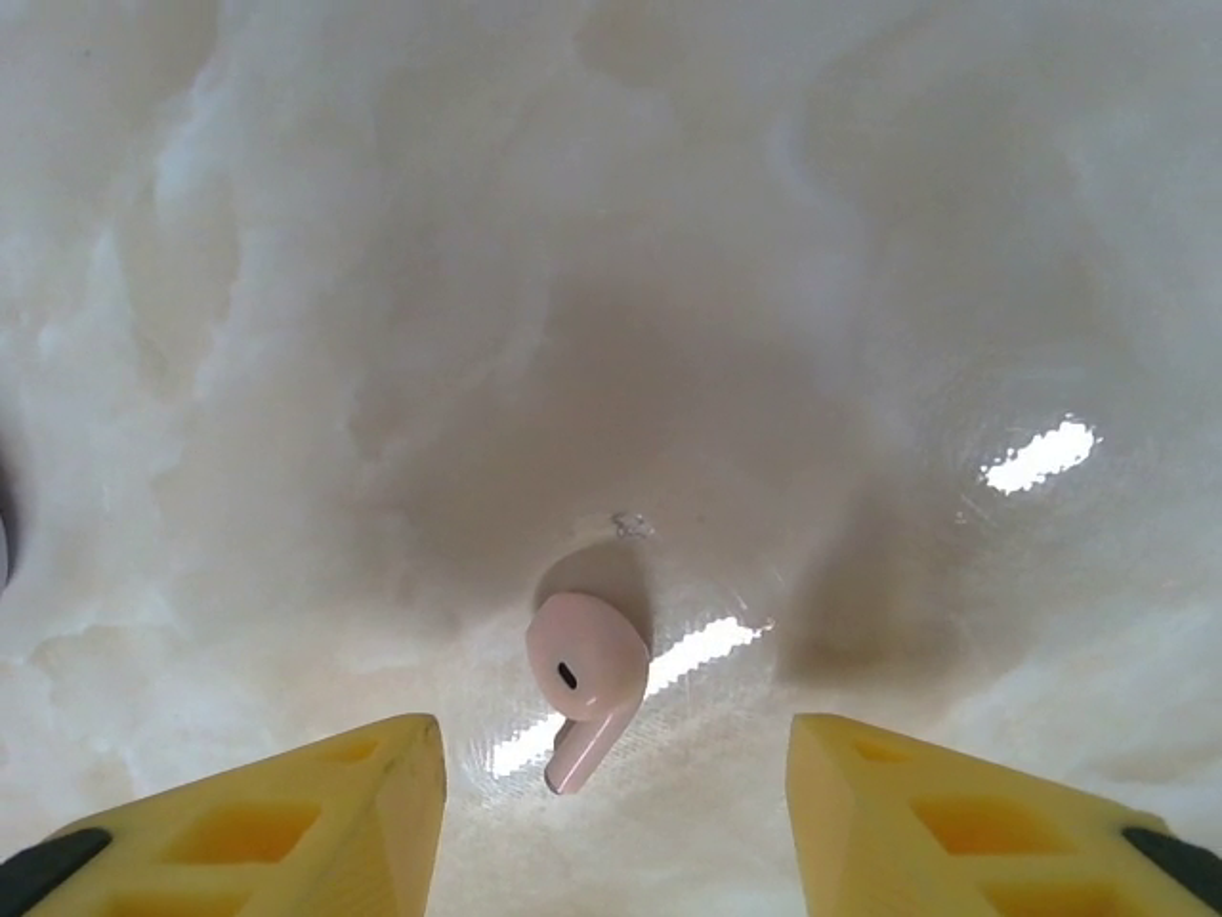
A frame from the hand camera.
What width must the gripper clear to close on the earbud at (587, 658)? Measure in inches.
0.5in

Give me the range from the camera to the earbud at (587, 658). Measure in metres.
0.097m

